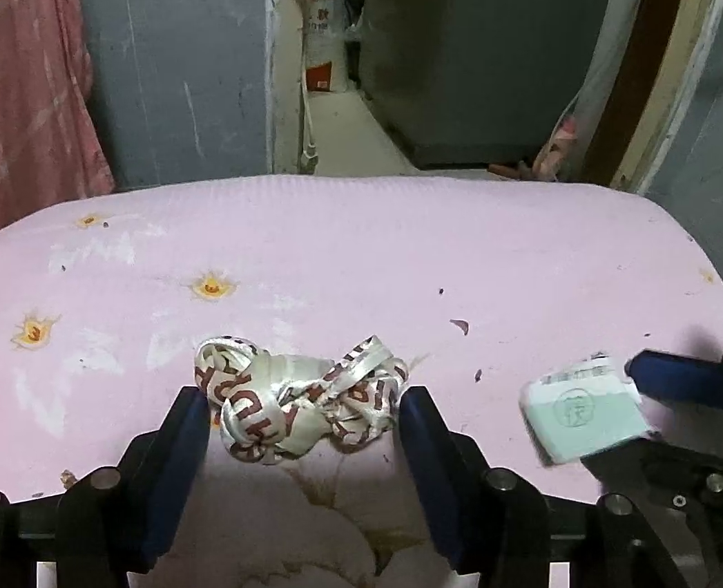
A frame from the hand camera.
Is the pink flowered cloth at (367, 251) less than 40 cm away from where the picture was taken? Yes.
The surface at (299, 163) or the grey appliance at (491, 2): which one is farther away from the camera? Probably the grey appliance at (491, 2).
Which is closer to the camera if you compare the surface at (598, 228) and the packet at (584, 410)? The packet at (584, 410) is closer to the camera.
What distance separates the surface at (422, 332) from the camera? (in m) 0.155 m.
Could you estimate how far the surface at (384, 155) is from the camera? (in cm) 114.0 cm, roughly.
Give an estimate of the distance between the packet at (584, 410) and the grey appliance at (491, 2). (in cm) Just about 93.7 cm.
